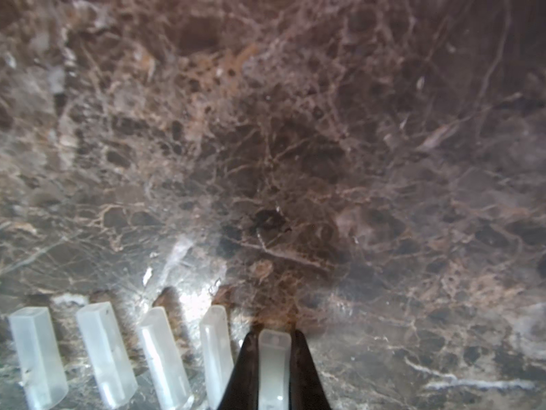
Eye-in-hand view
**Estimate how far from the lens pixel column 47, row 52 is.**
Roughly 7.0 cm from the viewpoint.

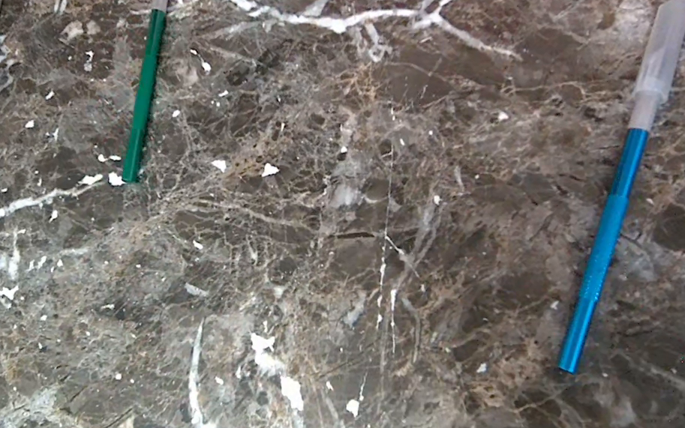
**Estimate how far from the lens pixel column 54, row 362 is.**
Roughly 25.9 cm from the viewpoint.

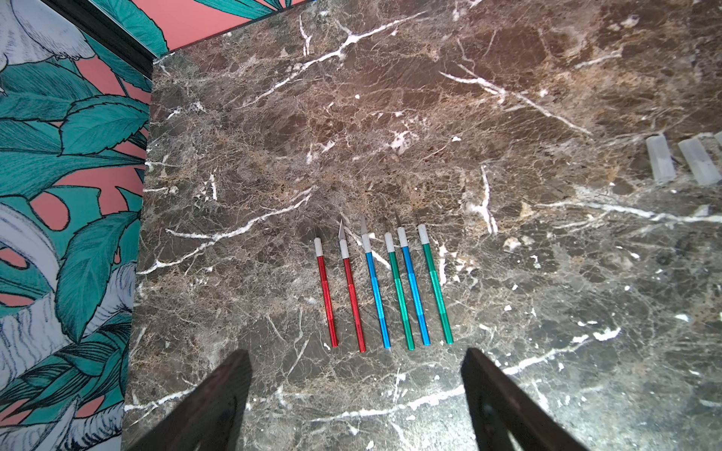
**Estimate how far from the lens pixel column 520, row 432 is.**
Roughly 6.4 cm from the viewpoint.

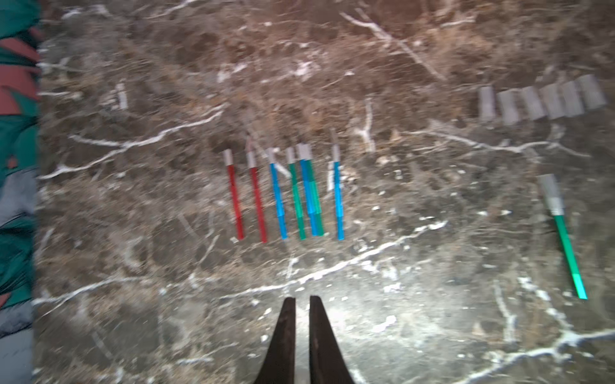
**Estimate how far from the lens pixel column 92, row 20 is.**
Roughly 32.9 cm from the viewpoint.

